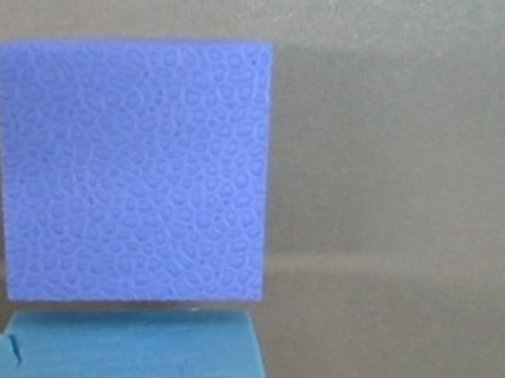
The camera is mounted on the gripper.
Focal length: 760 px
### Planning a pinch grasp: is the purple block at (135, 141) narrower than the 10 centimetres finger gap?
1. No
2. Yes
2

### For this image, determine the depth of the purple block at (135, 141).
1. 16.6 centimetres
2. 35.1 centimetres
1

